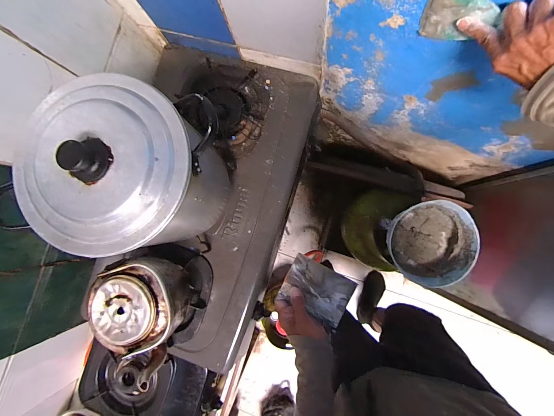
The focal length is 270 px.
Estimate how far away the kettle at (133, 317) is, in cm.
55.9
